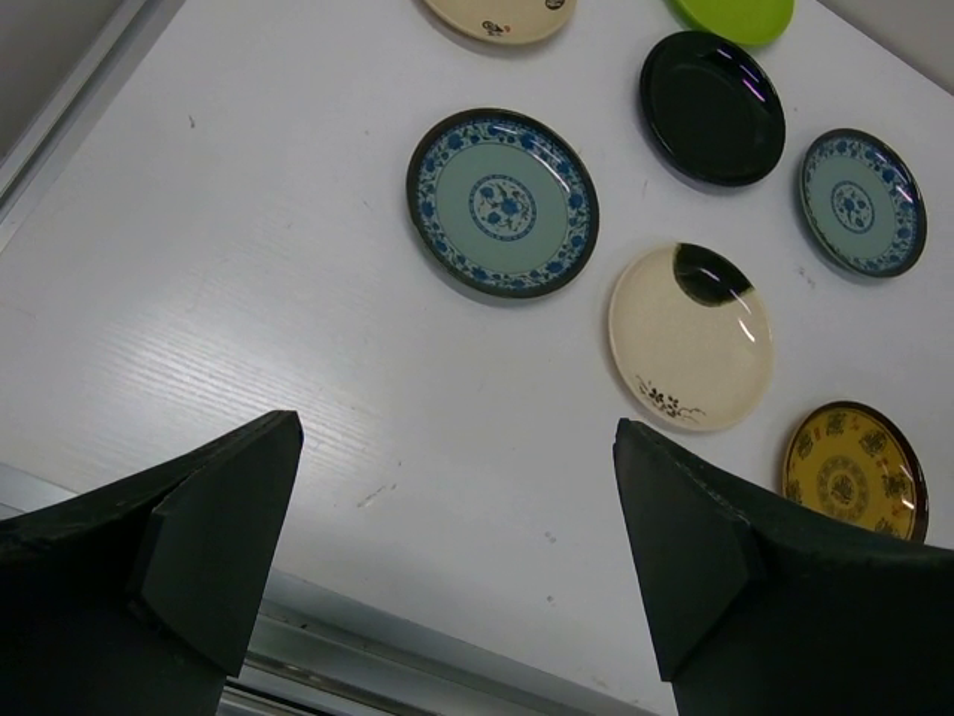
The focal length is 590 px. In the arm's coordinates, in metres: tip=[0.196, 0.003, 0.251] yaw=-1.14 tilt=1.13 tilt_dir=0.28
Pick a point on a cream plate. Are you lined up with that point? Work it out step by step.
Cream plate: at (492, 21)
Going straight down, the gripper lands at: (353, 470)
Offset right in the image ≈ 0.092 m
Offset up in the image ≈ 0.361 m
Image right, in the arm's axes = (cos(yaw), sin(yaw)) = (cos(-1.14), sin(-1.14)) = (0.418, -0.909)
Image up, in the arm's axes = (-sin(yaw), cos(yaw)) = (0.909, 0.418)
Move = offset right × image right + offset up × image up = 0.092 × (0.418, -0.909) + 0.361 × (0.909, 0.418) = (0.367, 0.067) m
Target = tip + move = (0.196, 0.003) + (0.367, 0.067) = (0.563, 0.070) m
Length of the move = √(0.367² + 0.067²) = 0.373 m
Lined up (within 0.02 m)? 0.373 ≥ 0.02, so no
